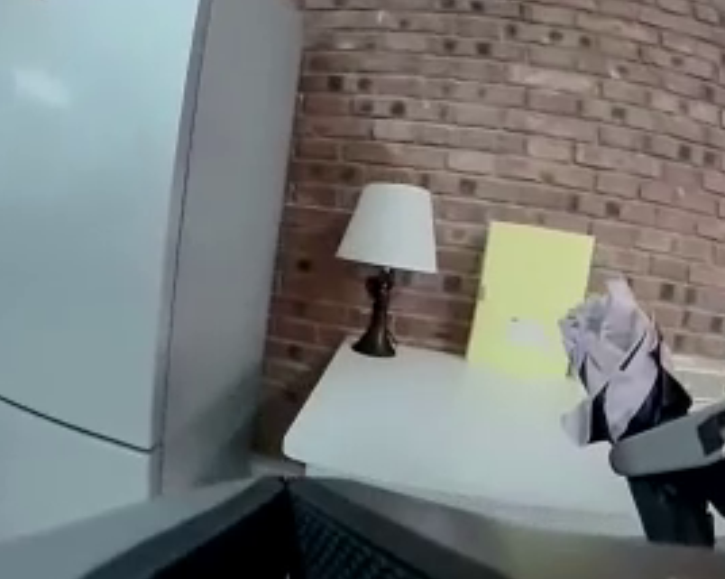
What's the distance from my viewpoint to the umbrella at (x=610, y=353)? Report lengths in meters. Around 0.290 meters.
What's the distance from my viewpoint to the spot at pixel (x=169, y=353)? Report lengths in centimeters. Around 47.3 centimeters.
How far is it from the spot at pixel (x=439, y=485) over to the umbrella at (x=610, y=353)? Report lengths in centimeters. Around 23.1 centimeters.
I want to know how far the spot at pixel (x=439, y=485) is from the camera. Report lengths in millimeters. Around 422 millimeters.
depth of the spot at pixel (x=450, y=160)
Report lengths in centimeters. Around 97.9 centimeters.
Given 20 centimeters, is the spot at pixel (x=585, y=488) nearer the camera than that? Nope.
